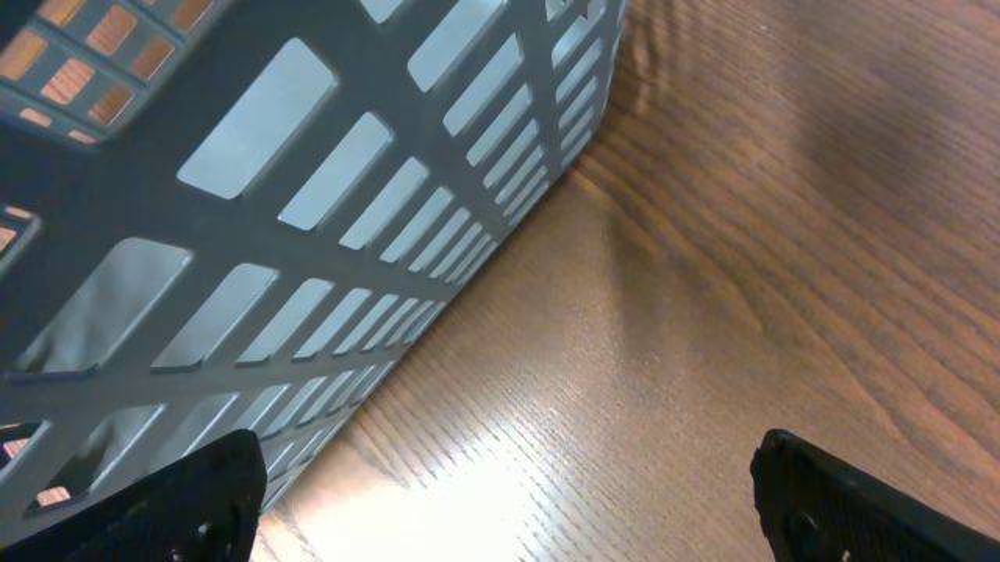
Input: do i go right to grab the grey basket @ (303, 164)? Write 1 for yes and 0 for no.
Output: 0
